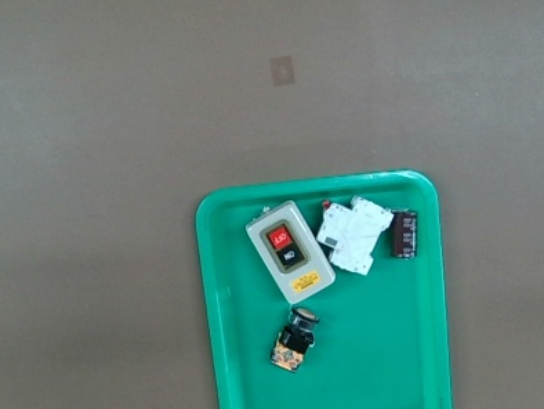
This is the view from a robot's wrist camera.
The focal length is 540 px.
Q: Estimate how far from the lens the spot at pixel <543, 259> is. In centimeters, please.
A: 60.2 cm
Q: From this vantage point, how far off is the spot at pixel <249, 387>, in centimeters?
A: 62.2 cm
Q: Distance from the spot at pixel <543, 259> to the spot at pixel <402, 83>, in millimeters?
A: 258 mm
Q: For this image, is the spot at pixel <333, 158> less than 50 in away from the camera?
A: yes
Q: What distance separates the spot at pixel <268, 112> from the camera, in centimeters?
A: 59.4 cm
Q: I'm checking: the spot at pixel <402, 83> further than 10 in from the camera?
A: yes
